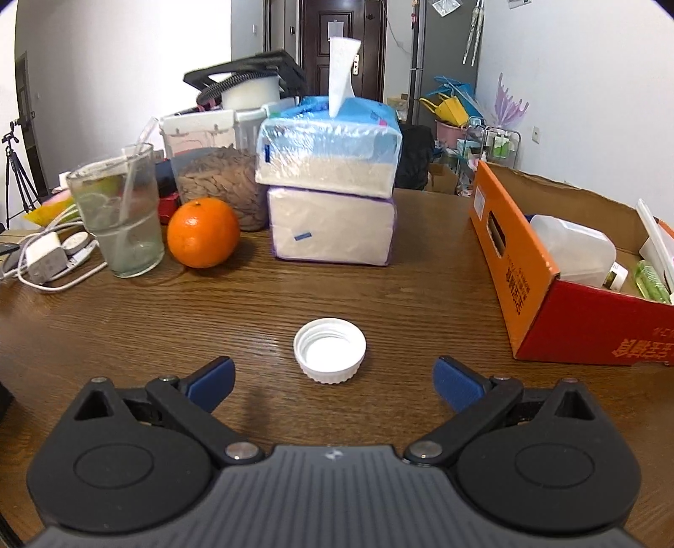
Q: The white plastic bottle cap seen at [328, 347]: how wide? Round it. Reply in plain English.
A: 0.04 metres, roughly.
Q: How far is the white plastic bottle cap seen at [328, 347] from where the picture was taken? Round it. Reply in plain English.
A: Roughly 0.18 metres from the viewpoint.
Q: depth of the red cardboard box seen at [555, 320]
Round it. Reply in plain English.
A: The depth is 0.15 metres.
